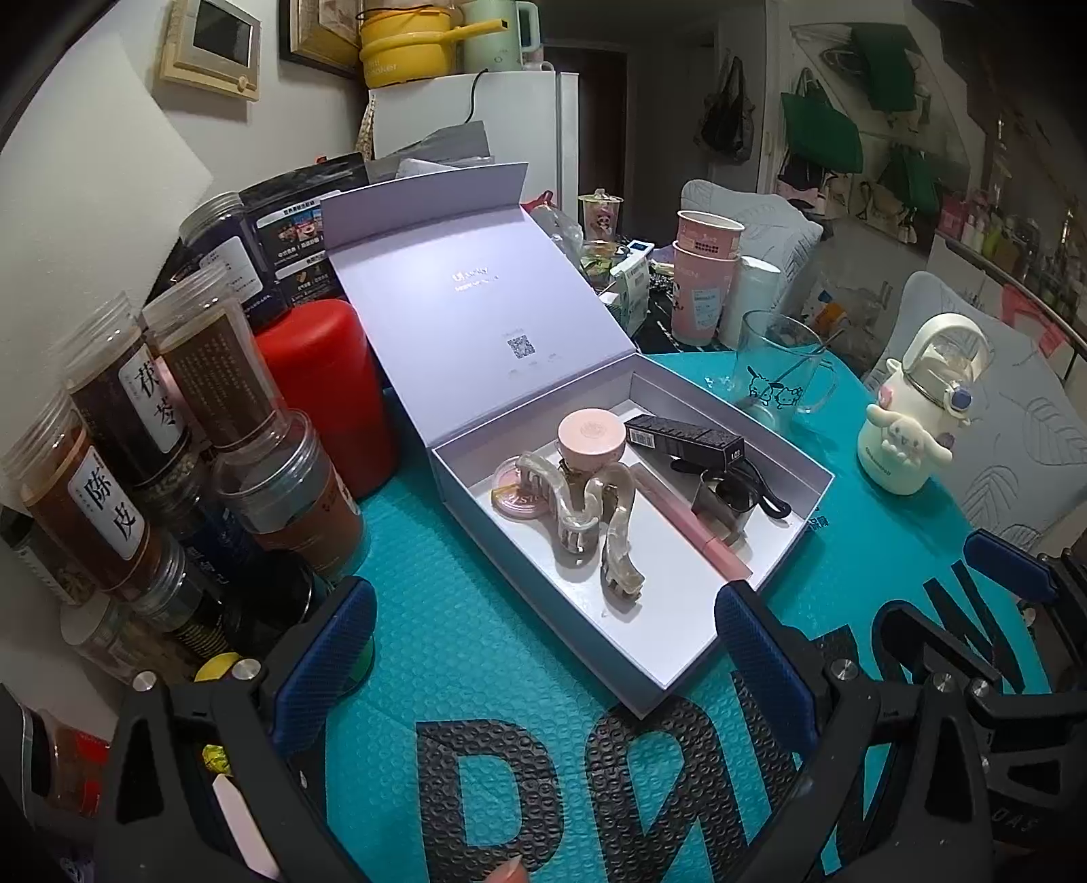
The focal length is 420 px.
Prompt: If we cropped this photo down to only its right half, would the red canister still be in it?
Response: no

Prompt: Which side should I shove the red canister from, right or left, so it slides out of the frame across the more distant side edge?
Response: left

